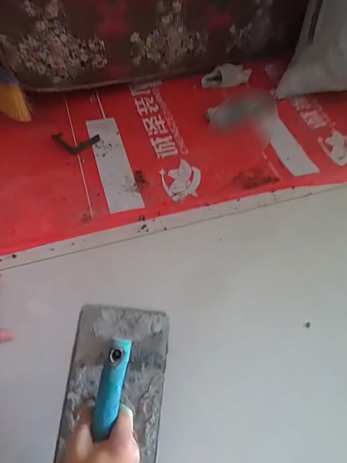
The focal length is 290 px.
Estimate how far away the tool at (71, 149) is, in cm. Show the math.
Opposite edges: (51, 138), (100, 140)
Physical span parallel to the image plane ≈ 12.9 cm
Span in pixels = sqrt((100 - 51)^2 + (140 - 138)^2) = 49 px
Distance from the camera = focal length * physical span / span in pixels = 290 * 12.9 / 49 = 76.3 cm
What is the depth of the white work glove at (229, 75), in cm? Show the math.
Opposite edges: (203, 76), (250, 75)
Physical span parallel to the image plane ≈ 14.7 cm
Span in pixels = sqrt((250 - 203)^2 + (76 - 75)^2) = 47 px
Distance from the camera = focal length * physical span / span in pixels = 290 * 14.7 / 47 = 90.7 cm
